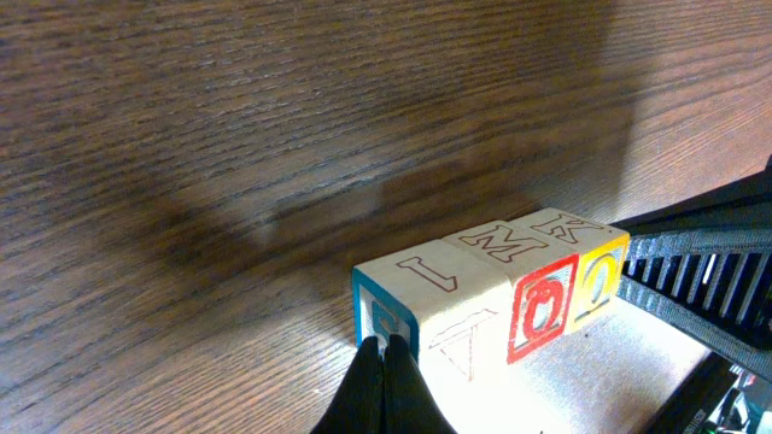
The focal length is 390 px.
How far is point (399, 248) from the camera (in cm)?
11.6
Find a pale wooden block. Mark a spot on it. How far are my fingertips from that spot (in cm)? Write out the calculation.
Where the fingertips would meet: pixel (383, 356), depth ~ 9.5 cm
Pale wooden block: pixel (596, 240), depth ~ 12.2 cm
Ahead = object depth - fingertip depth = 12.2 - 9.5 = 2.7 cm
Right of the fingertips ~ 6.7 cm
Down from the fingertips ~ -2.7 cm
Total distance = sqrt(ahead**2 + right**2 + down**2) = sqrt(2.7**2 + 6.7**2 + (-2.7)**2) = 7.7 cm
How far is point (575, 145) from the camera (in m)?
0.153
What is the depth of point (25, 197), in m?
0.065
